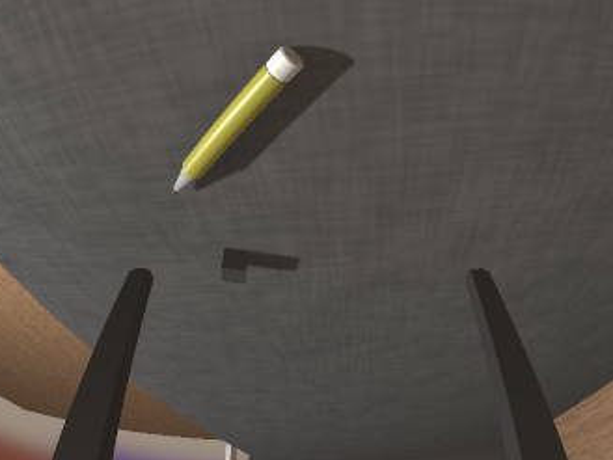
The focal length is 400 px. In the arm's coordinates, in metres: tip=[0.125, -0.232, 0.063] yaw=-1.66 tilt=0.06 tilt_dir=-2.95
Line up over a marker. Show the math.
Marker: at (239, 114)
Going straight down, the gripper lands at: (305, 67)
Gap right in the picture ≈ -0.034 m
Gap up in the picture ≈ -0.019 m
Picture right, in the arm's axes = (cos(yaw), sin(yaw)) = (cos(-1.66), sin(-1.66)) = (-0.089, -0.996)
Picture up, in the arm's axes = (-sin(yaw), cos(yaw)) = (0.996, -0.089)
Move = gap right * picture right + gap up * picture up = -0.034 * (-0.089, -0.996) + (-0.019) * (0.996, -0.089) = (-0.016, 0.036) m
Goal = tip + move = (0.125, -0.232) + (-0.016, 0.036) = (0.109, -0.196) m
Length of the move = sqrt((-0.016)^2 + 0.036^2) = 0.039 m
Lined up already (within 0.02 m)? 0.039 >= 0.02, so no
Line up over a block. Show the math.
Block: at (233, 265)
Going straight down, the gripper lands at: (305, 67)
Gap right in the picture ≈ -0.055 m
Gap up in the picture ≈ -0.151 m
Picture right, in the arm's axes = (cos(yaw), sin(yaw)) = (cos(-1.66), sin(-1.66)) = (-0.089, -0.996)
Picture up, in the arm's axes = (-sin(yaw), cos(yaw)) = (0.996, -0.089)
Move = gap right * picture right + gap up * picture up = -0.055 * (-0.089, -0.996) + (-0.151) * (0.996, -0.089) = (-0.146, 0.068) m
Goal = tip + move = (0.125, -0.232) + (-0.146, 0.068) = (-0.021, -0.164) m
Length of the move = sqrt((-0.146)^2 + 0.068^2) = 0.161 m
Lined up already (within 0.02 m)? 0.161 >= 0.02, so no
